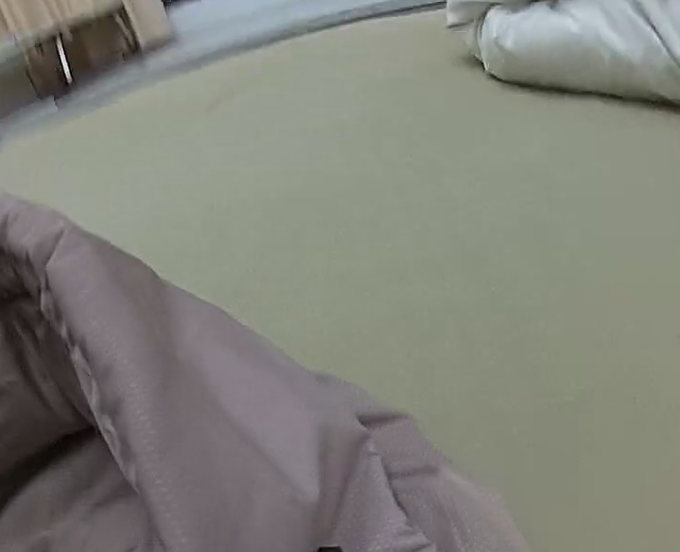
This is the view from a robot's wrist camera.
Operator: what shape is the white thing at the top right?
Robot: a puffy, rounded roll or fold
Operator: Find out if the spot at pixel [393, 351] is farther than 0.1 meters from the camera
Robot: Yes.
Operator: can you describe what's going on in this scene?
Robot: the camera is looking down at a flat, smooth surface in a pale yellowish-green or beige colour. a crumpled, padded pinkish-mauve fabric fills the lower left, and a puffy white bundle sits at the top right. past the far edge there's a blurry background with something tan or wooden-looking at the top left.
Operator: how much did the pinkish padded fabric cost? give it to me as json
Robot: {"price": null, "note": "can't tell the price from the photo"}
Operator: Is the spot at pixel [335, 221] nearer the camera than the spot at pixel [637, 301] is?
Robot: No.
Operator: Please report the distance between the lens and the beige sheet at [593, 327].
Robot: 0.226 meters.
